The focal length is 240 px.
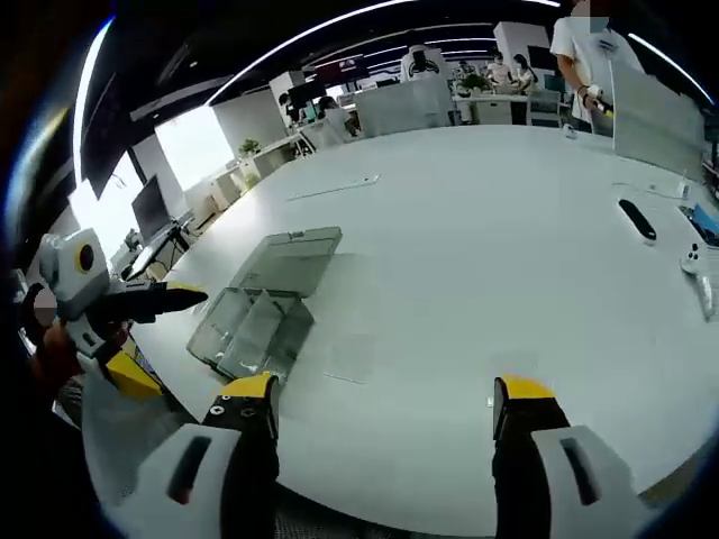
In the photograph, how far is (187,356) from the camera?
286 millimetres

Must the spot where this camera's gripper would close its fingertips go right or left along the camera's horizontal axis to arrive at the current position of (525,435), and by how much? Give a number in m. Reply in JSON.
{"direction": "right", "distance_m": 0.038}

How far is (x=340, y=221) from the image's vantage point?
0.441 metres

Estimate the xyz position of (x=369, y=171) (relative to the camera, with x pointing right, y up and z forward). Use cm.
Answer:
(-2.5, 28.9, 62.6)

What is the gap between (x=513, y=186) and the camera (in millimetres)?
376

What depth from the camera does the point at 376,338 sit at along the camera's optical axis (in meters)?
0.235

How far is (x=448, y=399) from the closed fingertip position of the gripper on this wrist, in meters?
0.080

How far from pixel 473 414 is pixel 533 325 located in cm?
10.4

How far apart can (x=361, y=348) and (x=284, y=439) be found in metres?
0.125

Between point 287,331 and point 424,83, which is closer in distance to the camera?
point 287,331

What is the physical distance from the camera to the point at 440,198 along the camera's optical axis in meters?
0.407

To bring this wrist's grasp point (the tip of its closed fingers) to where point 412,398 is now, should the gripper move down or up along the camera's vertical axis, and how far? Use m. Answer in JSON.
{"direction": "down", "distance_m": 0.051}

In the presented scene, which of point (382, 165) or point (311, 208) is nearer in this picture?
point (311, 208)

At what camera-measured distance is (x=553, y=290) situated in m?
0.207

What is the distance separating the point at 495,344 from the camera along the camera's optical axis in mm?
191

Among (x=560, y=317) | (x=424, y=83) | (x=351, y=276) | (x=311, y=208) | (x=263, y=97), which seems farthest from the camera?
(x=263, y=97)

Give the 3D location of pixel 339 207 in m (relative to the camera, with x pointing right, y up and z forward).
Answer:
(-0.082, 0.143, 0.495)

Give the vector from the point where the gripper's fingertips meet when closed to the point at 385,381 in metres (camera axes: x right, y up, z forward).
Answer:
(-0.004, -0.043, 0.071)

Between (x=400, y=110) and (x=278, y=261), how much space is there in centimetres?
109.3

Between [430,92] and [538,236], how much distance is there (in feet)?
3.537

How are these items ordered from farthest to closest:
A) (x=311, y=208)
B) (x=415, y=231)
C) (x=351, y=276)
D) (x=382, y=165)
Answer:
(x=382, y=165) → (x=311, y=208) → (x=415, y=231) → (x=351, y=276)

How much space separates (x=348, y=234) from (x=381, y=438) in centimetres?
31.8

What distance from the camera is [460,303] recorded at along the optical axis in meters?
0.237

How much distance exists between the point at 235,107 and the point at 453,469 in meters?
6.461

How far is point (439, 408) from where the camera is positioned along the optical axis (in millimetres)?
166

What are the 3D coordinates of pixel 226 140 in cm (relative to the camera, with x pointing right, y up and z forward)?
(-336.8, 294.4, 384.3)

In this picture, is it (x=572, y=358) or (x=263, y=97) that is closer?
(x=572, y=358)
